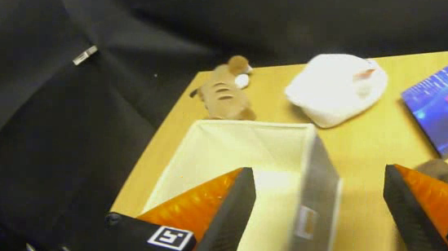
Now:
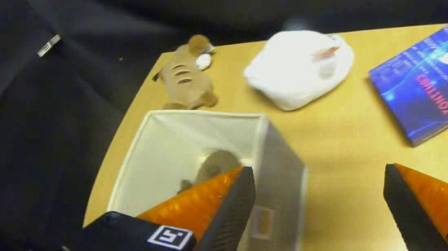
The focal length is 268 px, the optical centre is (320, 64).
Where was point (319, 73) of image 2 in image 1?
[357, 92]
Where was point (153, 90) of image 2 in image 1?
[189, 106]
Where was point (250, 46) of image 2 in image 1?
[289, 68]
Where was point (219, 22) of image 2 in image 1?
[258, 44]
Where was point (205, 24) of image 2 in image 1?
[244, 45]
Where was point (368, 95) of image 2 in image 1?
[400, 114]
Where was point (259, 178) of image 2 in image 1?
[306, 182]
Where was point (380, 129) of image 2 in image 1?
[412, 144]
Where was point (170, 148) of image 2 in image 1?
[213, 156]
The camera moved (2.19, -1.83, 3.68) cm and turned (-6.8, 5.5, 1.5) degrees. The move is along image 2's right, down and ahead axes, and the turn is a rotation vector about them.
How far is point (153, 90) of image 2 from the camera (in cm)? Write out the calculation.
Same point in image 1: (189, 106)
Lens distortion: too large to triangulate
Depth by eye ≈ 63.1 cm
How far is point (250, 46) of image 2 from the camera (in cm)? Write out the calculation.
Same point in image 1: (289, 68)
Lens distortion: small
With the camera's turn undone = (289, 68) rotated by (6.8, -5.5, -1.5) degrees = (262, 37)
Parallax in x = 262 − 250 = 12 px
Pixels from centre = 262 − 320 = -58 px
Depth = (focal length × move right − pixels from centre × move ahead) ÷ parallax = (268 × 2.19 − (-58) × 3.68) ÷ 12 = (586.92 − (-213.44)) ÷ 12 = 800.36 ÷ 12 = 66.7 cm
